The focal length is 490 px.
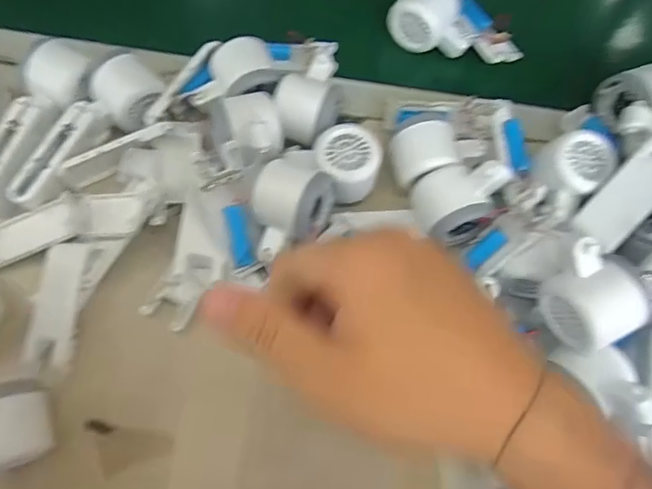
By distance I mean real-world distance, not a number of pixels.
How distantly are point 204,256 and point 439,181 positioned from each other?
204mm

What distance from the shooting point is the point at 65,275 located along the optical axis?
1.317ft

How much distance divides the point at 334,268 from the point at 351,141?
236 millimetres

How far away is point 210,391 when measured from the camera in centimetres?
39.0

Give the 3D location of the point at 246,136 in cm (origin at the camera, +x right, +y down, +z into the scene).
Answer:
(-6.4, -8.7, 39.6)

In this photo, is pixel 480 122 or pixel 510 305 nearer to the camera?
pixel 510 305

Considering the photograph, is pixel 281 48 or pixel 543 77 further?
pixel 543 77

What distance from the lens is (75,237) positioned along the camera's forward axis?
42.4 centimetres

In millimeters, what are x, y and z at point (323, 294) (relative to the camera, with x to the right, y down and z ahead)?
(-1, 21, 211)

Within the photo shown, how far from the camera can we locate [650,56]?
1.367 m

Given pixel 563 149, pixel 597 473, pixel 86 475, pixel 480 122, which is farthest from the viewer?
pixel 480 122

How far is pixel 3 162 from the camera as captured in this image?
422mm

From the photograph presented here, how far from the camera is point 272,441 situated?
37.3 centimetres

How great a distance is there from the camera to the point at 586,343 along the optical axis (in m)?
0.340

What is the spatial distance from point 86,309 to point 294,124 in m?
0.232

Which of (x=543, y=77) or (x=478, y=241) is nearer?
(x=478, y=241)

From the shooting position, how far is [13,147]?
0.428m

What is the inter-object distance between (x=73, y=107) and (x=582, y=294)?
0.439 metres

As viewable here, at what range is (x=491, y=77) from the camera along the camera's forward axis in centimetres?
104.3

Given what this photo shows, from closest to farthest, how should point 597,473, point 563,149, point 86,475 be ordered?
point 597,473, point 86,475, point 563,149

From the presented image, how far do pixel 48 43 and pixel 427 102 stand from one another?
349mm

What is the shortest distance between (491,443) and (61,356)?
1.097ft

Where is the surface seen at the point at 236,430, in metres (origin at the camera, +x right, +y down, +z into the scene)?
(-0.069, 0.143, 0.381)
